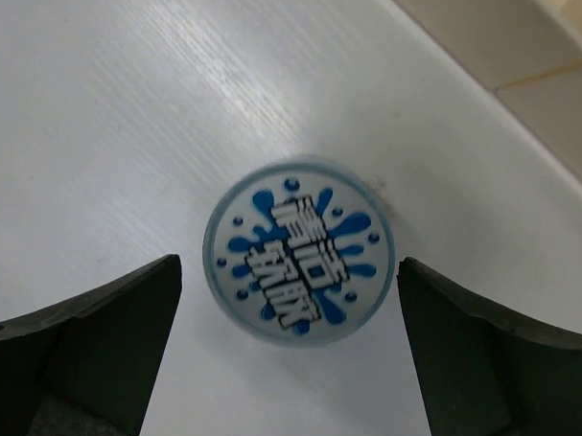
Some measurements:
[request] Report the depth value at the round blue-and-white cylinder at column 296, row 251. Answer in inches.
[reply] 4.9 inches
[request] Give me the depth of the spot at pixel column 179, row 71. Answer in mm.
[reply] 181 millimeters
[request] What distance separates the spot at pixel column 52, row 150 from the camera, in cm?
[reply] 19.4 centimeters
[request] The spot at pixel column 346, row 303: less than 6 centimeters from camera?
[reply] no
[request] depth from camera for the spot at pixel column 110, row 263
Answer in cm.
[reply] 20.4 centimeters
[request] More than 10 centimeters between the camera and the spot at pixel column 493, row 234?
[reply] yes
